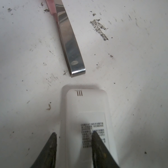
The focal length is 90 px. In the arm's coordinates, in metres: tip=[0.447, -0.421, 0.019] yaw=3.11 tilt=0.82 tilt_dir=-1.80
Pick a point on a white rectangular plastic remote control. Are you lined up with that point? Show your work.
White rectangular plastic remote control: at (86, 111)
Where the gripper would land if lowered vertically: (72, 136)
Offset right in the image ~ 0.016 m
Offset up in the image ~ 0.023 m
Image right, in the arm's axes = (cos(yaw), sin(yaw)) = (cos(3.11), sin(3.11)) = (-1.000, 0.032)
Image up, in the arm's axes = (-sin(yaw), cos(yaw)) = (-0.032, -1.000)
Move = offset right * image right + offset up * image up = 0.016 * (-1.000, 0.032) + 0.023 * (-0.032, -1.000) = (-0.017, -0.022) m
Target = tip + move = (0.447, -0.421) + (-0.017, -0.022) = (0.430, -0.443) m
Length of the move = sqrt((-0.017)**2 + (-0.022)**2) = 0.028 m
Lined up (within 0.02 m)? 0.028 >= 0.02, so no
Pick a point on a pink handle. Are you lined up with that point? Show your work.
Pink handle: at (70, 47)
Where the gripper would land if lowered vertically: (72, 136)
Offset right in the image ~ -0.001 m
Offset up in the image ~ 0.099 m
Image right, in the arm's axes = (cos(yaw), sin(yaw)) = (cos(3.11), sin(3.11)) = (-1.000, 0.032)
Image up, in the arm's axes = (-sin(yaw), cos(yaw)) = (-0.032, -1.000)
Move = offset right * image right + offset up * image up = -0.001 * (-1.000, 0.032) + 0.099 * (-0.032, -1.000) = (-0.002, -0.099) m
Target = tip + move = (0.447, -0.421) + (-0.002, -0.099) = (0.445, -0.520) m
Length of the move = sqrt((-0.002)**2 + (-0.099)**2) = 0.099 m
Lined up (within 0.02 m)? 0.099 >= 0.02, so no
